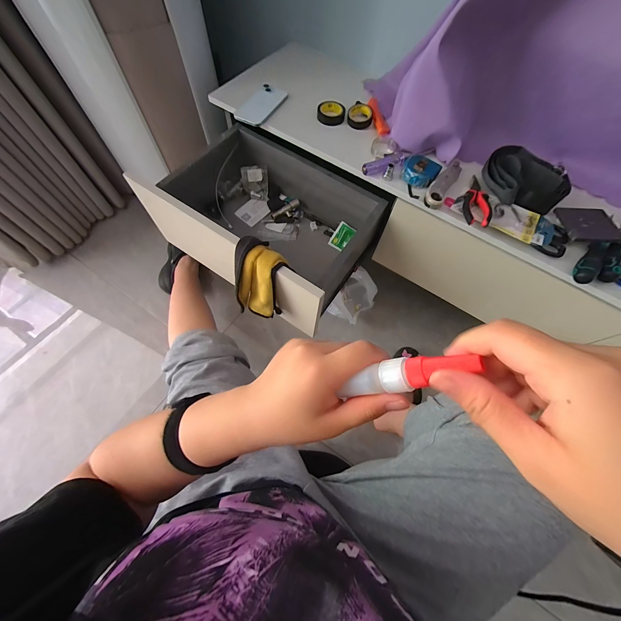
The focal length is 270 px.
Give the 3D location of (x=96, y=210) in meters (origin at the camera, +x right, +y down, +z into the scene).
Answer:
(-0.795, -0.370, 1.004)

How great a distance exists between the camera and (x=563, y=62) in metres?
0.47

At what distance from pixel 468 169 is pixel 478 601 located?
0.71m

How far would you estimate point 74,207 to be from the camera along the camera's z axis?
37.12 inches

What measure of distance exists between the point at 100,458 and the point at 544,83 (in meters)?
0.88

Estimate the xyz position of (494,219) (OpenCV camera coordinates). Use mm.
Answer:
(354, -175, 520)

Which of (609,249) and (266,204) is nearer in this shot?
(609,249)

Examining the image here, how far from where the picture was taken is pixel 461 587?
31.9 centimetres

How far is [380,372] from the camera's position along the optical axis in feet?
0.58

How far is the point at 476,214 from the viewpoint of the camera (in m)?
0.52

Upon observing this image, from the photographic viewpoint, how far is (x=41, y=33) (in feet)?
1.80

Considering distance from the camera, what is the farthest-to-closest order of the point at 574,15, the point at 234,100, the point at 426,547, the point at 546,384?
the point at 234,100
the point at 574,15
the point at 426,547
the point at 546,384

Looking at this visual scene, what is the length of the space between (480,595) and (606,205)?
29.07 inches

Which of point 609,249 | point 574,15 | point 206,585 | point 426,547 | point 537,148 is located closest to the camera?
point 206,585

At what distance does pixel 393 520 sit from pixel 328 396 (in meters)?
0.30

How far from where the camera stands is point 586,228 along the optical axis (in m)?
0.49

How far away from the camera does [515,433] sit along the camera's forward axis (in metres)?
0.12

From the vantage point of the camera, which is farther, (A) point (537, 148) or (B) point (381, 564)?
(A) point (537, 148)

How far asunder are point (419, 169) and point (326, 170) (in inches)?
8.02

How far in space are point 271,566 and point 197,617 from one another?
4.8 centimetres

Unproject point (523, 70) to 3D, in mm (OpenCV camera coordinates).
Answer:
(383, -431, 486)

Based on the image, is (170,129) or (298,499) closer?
(298,499)

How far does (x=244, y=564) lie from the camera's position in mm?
185
